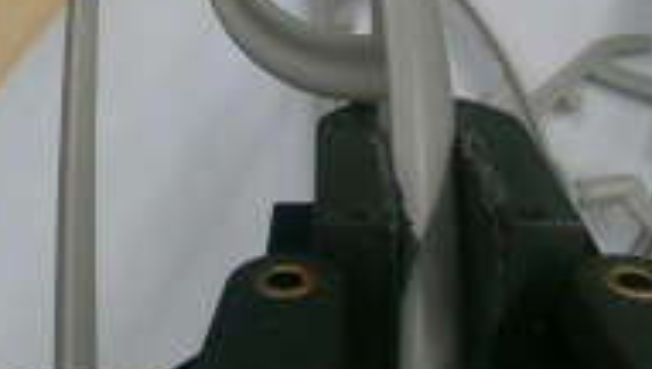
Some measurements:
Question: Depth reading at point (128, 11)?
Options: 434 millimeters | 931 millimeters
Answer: 434 millimeters

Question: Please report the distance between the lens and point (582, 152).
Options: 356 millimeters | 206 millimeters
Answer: 356 millimeters

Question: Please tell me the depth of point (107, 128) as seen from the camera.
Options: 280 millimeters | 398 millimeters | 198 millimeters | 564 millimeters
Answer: 398 millimeters

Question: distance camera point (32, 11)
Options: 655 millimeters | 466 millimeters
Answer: 466 millimeters

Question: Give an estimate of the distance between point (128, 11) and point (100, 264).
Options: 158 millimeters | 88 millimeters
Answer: 158 millimeters

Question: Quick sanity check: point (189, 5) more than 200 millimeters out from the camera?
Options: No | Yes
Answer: Yes

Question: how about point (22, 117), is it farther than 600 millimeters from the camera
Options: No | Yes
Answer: No

